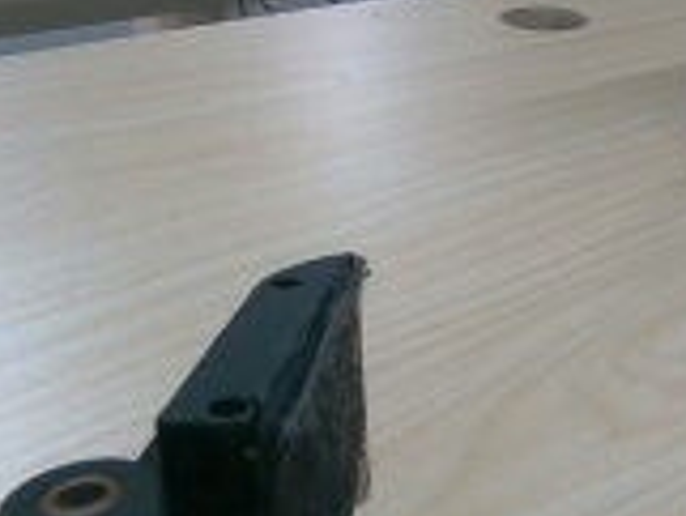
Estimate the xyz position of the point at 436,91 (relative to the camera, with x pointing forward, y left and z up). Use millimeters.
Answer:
(396, -41, 71)

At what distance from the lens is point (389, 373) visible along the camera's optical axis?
0.228 meters

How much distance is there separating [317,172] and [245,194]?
0.089 feet

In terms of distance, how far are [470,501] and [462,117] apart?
0.693ft

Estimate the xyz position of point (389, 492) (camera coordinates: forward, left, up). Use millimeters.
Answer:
(193, -10, -48)

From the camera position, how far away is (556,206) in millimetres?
300

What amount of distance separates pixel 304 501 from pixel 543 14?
46.3 cm

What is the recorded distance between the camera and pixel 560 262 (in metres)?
0.270

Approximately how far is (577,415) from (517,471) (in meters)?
0.024

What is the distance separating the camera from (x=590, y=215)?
0.294 m

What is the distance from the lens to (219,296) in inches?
10.29

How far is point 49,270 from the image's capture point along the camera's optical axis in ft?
0.910

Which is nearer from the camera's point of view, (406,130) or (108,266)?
(108,266)

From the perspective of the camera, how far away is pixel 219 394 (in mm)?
74

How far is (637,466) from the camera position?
19.3cm

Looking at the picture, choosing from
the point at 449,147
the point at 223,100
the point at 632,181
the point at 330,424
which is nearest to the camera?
the point at 330,424

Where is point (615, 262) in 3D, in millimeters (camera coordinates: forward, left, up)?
(268, -82, -1)

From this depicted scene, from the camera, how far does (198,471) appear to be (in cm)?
7.1

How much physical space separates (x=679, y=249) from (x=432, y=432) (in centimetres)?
11.4

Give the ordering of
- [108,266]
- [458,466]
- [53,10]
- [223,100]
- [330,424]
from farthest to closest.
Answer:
[53,10] → [223,100] → [108,266] → [458,466] → [330,424]

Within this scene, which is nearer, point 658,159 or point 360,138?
point 658,159

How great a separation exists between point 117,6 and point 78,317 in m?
1.486

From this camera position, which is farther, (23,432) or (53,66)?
(53,66)
